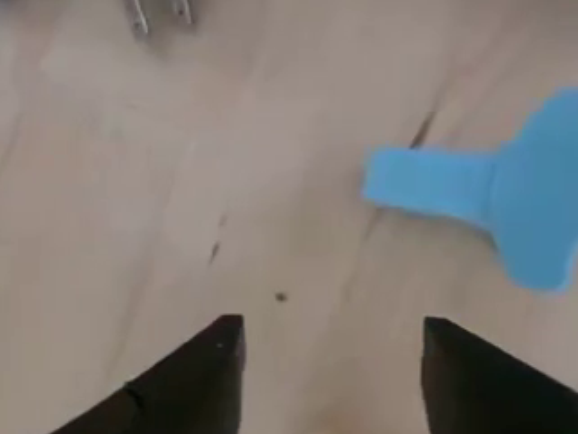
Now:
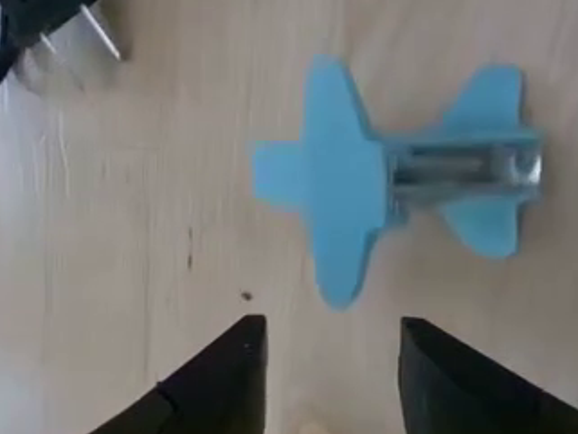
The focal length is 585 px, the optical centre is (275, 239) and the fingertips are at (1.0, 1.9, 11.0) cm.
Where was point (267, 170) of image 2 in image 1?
[399, 177]
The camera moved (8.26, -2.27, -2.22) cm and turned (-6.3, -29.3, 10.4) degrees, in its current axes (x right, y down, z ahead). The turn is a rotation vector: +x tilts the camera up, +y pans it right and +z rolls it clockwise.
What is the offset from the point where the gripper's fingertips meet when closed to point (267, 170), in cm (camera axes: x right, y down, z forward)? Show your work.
Match in image 1: (399, 177)
Lens distortion: small
Without the rotation = (399, 177) rotated by (6.3, 29.3, -10.4) degrees = (768, 19)
Parallax in x = 768 - 267 = 501 px
Pixels from centre = 768 - 275 = 493 px
Depth = (focal length · move right - pixels from centre · move ahead) / parallax = (585 · 8.26 - 493 · (-2.22)) / 501 = (4832.1 - (-1094.46)) / 501 = 5926.56 / 501 = 11.8 cm
Right of the camera = (x - centre x) · depth / focal length = (267 - 275) · 11.8 / 585 = -0.2 cm
Down from the camera = (y - centre y) · depth / focal length = (170 - 239) · 11.8 / 585 = -1.4 cm
From the fingertips = (right, down, depth) - fingertips = (-0.2, -1.4, 11.8) - (1.0, 1.9, 11.0) = (-1.2, -3.3, 0.8) cm
Would closing now pinch that exact spot? no
